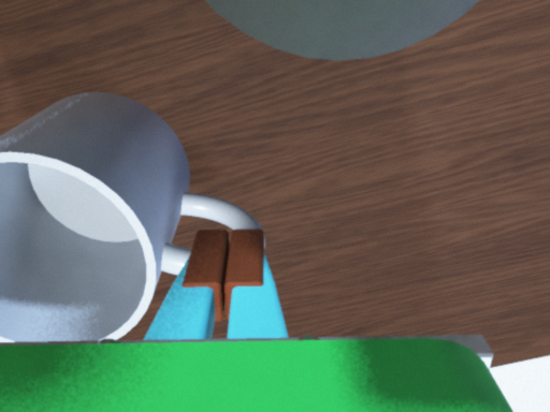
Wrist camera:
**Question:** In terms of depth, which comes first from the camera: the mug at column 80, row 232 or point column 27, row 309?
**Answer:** point column 27, row 309

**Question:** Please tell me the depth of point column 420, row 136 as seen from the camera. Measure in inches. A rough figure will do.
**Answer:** 9 inches

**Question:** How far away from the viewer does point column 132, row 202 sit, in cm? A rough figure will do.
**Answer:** 15 centimeters

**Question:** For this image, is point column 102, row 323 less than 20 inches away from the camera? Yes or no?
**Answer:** yes

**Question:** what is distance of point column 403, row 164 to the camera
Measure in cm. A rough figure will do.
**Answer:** 23 centimeters

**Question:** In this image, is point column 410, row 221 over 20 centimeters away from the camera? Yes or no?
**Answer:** yes

